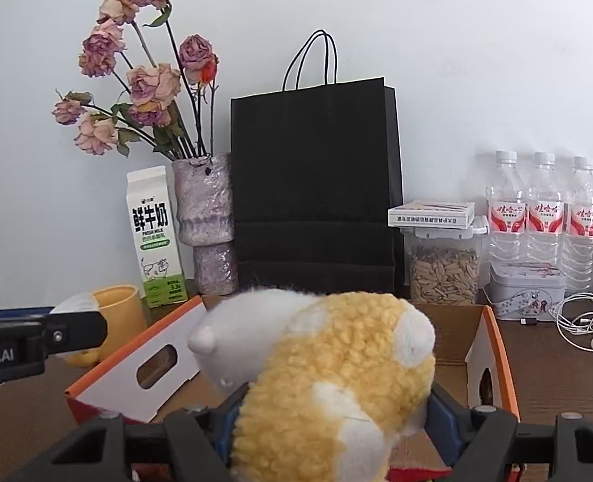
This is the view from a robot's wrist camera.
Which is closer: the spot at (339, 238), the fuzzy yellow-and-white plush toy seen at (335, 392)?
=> the fuzzy yellow-and-white plush toy seen at (335, 392)
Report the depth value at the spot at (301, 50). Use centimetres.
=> 58.0 centimetres
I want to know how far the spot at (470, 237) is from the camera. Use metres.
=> 0.469 metres
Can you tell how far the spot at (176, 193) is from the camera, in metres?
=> 0.649 metres
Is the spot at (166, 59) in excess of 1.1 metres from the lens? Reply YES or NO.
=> NO
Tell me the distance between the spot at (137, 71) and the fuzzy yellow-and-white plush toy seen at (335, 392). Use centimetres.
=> 56.4 centimetres
